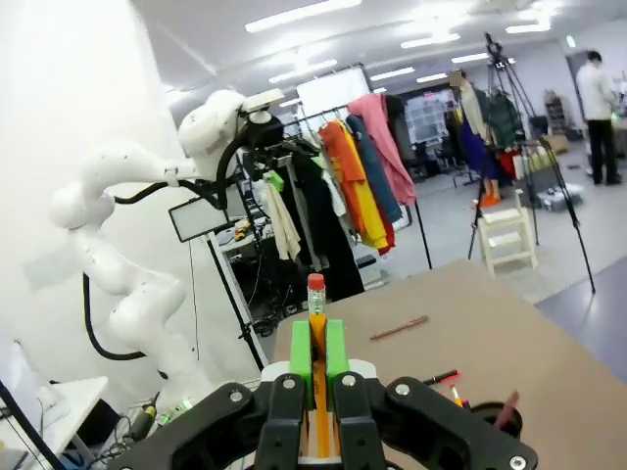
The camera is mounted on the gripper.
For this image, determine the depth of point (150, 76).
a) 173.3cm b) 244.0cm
a
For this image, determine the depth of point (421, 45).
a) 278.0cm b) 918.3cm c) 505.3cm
c
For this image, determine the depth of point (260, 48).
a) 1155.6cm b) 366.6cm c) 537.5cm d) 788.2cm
b
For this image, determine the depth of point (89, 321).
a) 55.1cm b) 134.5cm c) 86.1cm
c
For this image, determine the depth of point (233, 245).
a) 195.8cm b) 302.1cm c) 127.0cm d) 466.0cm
b
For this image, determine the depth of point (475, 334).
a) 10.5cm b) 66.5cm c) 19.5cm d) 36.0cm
b
